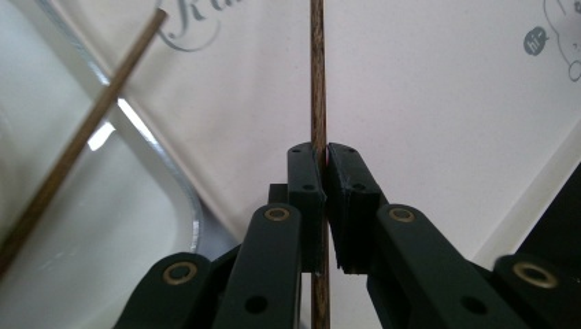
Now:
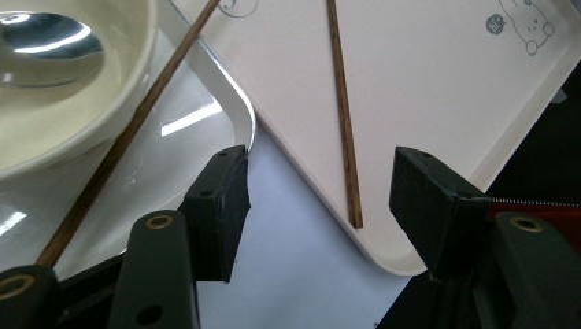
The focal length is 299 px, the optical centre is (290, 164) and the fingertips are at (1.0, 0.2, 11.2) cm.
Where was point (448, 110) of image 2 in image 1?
[463, 163]
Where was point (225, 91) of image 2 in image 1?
[162, 170]
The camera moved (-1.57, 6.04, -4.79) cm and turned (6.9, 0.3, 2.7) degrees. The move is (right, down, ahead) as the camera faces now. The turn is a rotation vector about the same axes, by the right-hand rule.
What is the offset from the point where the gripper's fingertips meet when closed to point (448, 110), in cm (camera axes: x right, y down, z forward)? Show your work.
In image 1: (463, 163)
Lens distortion: small
With the camera's turn undone = (463, 163) rotated by (-6.9, -0.3, -2.7) degrees = (462, 191)
Shift in y = 191 - 110 = 81 px
Pixels from centre = 191 - 164 = 27 px
Depth = (focal length * move down - pixels from centre * move ahead) / shift = (299 * 6.04 - 27 * (-4.79)) / 81 = (1805.96 - (-129.33)) / 81 = 1935.29 / 81 = 23.9 cm
Right of the camera = (x - centre x) * depth / focal length = (448 - 290) * 23.9 / 299 = 12.6 cm
Down from the camera = (y - centre y) * depth / focal length = (110 - 164) * 23.9 / 299 = -4.3 cm
From the fingertips = (right, down, depth) - fingertips = (12.6, -4.3, 23.9) - (1.0, 0.2, 11.2) = (11.6, -4.5, 12.7) cm
Is that point where the fingertips would close? no
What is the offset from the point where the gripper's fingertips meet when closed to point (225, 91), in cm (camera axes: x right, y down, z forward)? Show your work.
In image 1: (162, 170)
Lens distortion: small
With the camera's turn undone = (162, 170) rotated by (-6.9, -0.3, -2.7) degrees = (160, 213)
Shift in y = 213 - 91 = 122 px
Pixels from centre = 213 - 164 = 49 px
Depth = (focal length * move down - pixels from centre * move ahead) / shift = (299 * 6.04 - 49 * (-4.79)) / 122 = (1805.96 - (-234.71)) / 122 = 2040.67 / 122 = 16.7 cm
Right of the camera = (x - centre x) * depth / focal length = (225 - 290) * 16.7 / 299 = -3.6 cm
Down from the camera = (y - centre y) * depth / focal length = (91 - 164) * 16.7 / 299 = -4.1 cm
From the fingertips = (right, down, depth) - fingertips = (-3.6, -4.1, 16.7) - (1.0, 0.2, 11.2) = (-4.6, -4.3, 5.5) cm
Is that point where the fingertips would close? no
